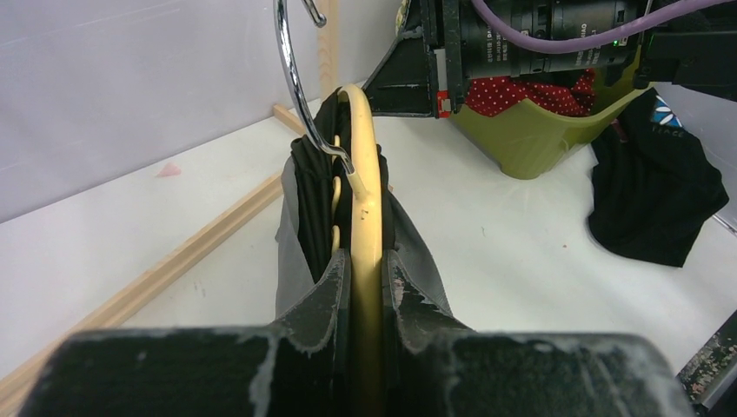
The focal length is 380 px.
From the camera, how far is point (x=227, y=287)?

52 centimeters

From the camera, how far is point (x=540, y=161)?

60 centimeters

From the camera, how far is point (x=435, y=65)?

27 centimeters

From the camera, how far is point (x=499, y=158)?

65 centimeters

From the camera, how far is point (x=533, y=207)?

63 centimeters

